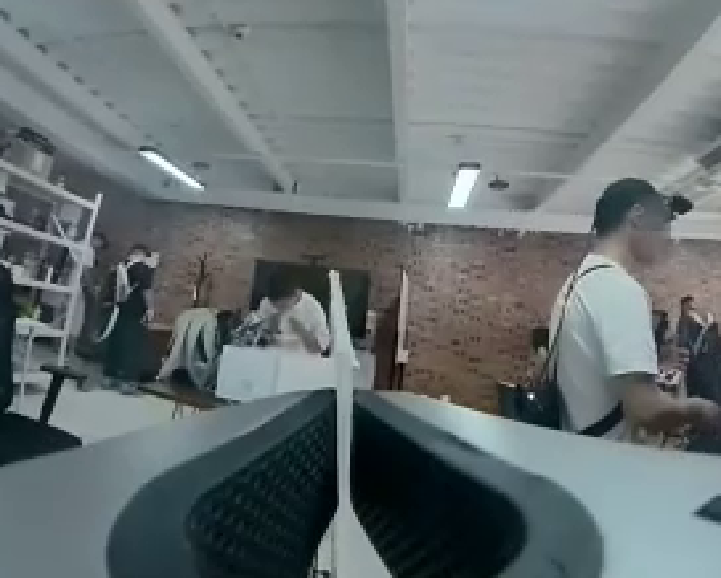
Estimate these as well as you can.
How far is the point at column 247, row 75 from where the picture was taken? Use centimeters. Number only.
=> 267.2
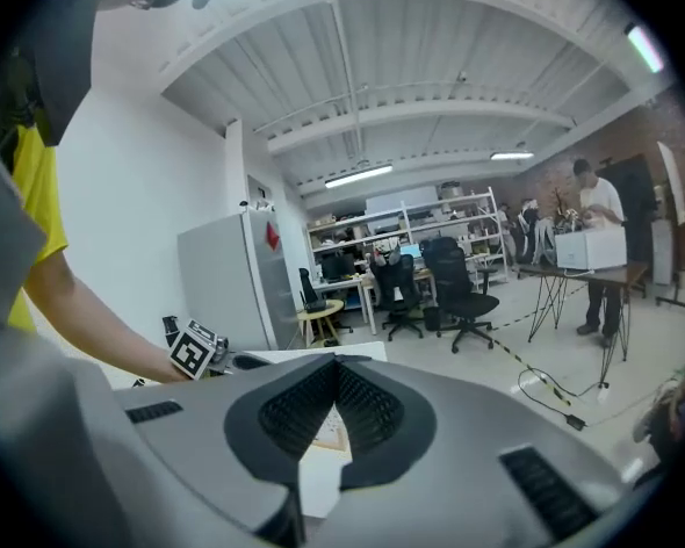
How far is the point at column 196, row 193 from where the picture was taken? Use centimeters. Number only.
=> 108.8
